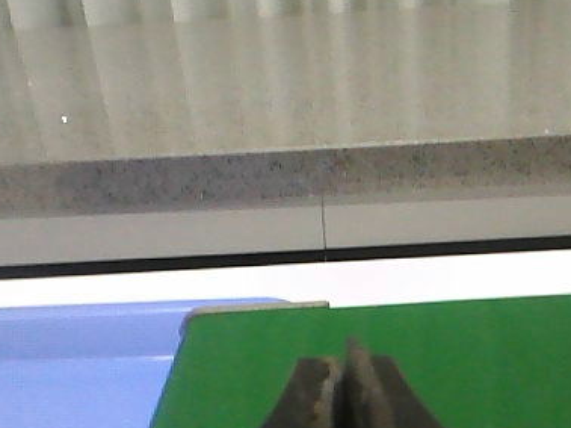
What's the camera's distance to the spot at pixel <497, 322>?
1) 35.6 centimetres
2) 160.8 centimetres
3) 75.7 centimetres
1
Camera distance of the spot at pixel <171, 191>?
1) 56.2 centimetres
2) 103.7 centimetres
3) 30.4 centimetres
4) 16.5 centimetres
1
How far is the spot at pixel <366, 201> away from the spot at pixel <171, 191>?
1) 28.7 centimetres
2) 14.6 centimetres
3) 56.4 centimetres
2
